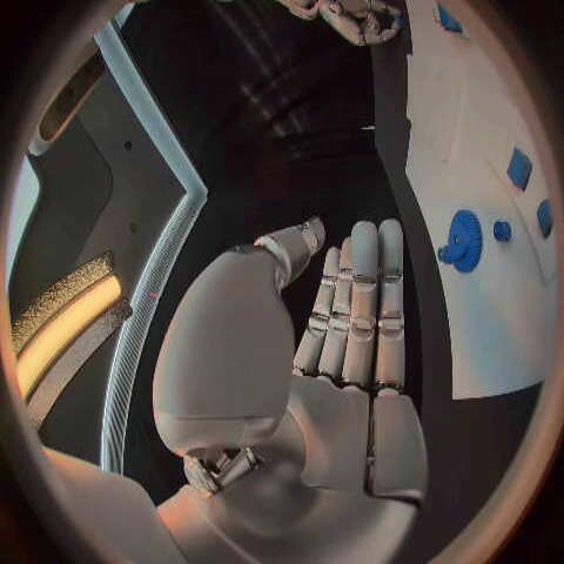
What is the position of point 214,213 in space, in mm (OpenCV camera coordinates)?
(-637, -506, 1332)

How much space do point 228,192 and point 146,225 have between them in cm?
83.7

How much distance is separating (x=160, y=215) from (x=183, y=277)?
0.59 meters

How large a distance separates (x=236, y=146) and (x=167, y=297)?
1259 millimetres

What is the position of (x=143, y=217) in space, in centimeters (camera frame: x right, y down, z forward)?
(-130.2, -47.9, 110.0)

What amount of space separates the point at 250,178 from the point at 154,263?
3.645 feet

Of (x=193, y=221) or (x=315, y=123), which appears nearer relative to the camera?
(x=315, y=123)

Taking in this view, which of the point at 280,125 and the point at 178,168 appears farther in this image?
the point at 178,168

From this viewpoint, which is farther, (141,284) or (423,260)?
(141,284)

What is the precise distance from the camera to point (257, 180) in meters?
1.17

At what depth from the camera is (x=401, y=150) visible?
0.914 ft

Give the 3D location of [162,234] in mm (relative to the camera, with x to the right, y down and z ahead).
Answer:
(-1186, -375, 1273)

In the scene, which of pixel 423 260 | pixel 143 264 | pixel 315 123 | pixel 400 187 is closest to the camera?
pixel 423 260

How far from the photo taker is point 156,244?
48.77 inches

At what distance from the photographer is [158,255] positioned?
1253 millimetres

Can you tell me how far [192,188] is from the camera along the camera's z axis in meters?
1.44

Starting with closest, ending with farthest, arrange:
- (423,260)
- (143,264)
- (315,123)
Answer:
(423,260), (315,123), (143,264)

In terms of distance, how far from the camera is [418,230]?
0.26 meters

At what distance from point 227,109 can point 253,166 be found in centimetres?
43.8

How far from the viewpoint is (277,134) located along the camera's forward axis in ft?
3.29

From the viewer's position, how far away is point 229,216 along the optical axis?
1190mm

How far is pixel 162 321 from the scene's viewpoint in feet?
3.87

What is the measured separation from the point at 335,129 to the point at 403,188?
2.666 feet
